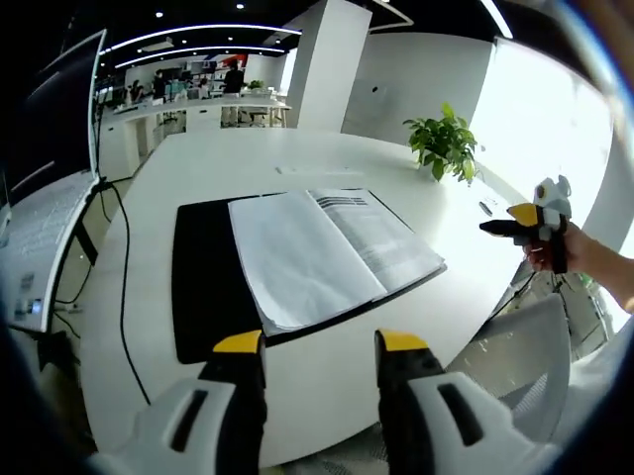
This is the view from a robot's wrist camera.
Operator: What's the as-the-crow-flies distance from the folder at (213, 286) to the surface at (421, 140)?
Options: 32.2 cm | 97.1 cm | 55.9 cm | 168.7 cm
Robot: 97.1 cm
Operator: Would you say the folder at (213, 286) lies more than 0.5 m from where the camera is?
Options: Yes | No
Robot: No
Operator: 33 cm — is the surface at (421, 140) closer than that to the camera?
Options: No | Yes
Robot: No
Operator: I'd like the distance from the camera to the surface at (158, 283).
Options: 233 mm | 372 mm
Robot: 233 mm
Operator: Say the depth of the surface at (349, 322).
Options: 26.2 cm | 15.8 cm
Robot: 26.2 cm
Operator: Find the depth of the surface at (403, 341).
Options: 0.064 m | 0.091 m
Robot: 0.091 m
